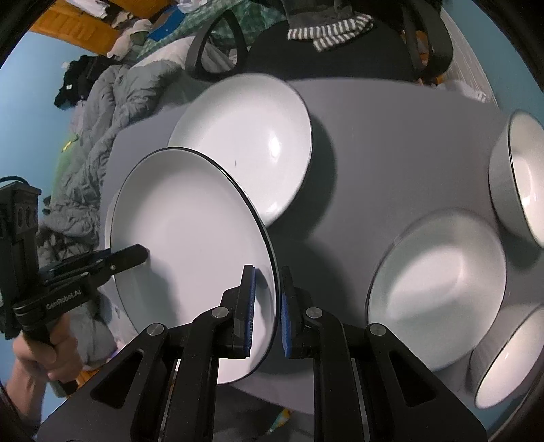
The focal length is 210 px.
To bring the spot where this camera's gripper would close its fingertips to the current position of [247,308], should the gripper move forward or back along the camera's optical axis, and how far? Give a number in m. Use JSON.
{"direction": "back", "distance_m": 0.047}

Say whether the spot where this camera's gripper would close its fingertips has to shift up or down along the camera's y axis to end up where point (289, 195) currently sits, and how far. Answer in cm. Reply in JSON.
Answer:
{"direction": "up", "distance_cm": 5.5}

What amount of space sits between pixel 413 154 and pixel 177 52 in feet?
3.456

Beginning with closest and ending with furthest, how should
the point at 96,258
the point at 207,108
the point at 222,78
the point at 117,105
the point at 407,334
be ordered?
the point at 407,334
the point at 96,258
the point at 207,108
the point at 222,78
the point at 117,105

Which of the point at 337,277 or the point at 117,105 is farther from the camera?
the point at 117,105

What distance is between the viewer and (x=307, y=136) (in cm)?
14.9

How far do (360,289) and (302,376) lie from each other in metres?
0.117

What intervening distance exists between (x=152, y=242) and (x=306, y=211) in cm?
13.9

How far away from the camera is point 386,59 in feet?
1.044

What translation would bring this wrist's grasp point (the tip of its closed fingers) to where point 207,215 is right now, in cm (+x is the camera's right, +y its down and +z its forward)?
(-3.9, -4.0, 0.7)

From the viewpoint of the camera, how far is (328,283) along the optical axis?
0.565ft

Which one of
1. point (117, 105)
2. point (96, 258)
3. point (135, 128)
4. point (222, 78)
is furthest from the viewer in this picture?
point (117, 105)

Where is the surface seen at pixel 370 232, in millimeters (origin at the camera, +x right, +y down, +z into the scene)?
(89, 10, 159)

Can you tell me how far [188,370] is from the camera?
0.150ft

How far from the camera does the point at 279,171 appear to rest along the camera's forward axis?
17.4 centimetres

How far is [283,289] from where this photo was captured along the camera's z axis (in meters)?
0.098

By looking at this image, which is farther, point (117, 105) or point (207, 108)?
point (117, 105)

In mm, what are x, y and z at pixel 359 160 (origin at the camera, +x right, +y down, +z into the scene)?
(83, -52, 163)

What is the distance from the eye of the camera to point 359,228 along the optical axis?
0.534ft

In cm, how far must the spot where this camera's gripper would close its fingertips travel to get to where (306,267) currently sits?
6.4

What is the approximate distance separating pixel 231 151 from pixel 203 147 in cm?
3.8

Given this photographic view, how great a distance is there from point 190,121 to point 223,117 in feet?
0.139

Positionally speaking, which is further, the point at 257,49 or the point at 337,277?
the point at 257,49

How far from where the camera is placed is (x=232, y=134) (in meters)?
0.201

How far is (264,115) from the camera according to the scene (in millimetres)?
176

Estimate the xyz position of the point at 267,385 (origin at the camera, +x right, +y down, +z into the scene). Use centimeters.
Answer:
(0.4, 19.4, 19.1)

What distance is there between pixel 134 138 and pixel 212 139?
228 mm
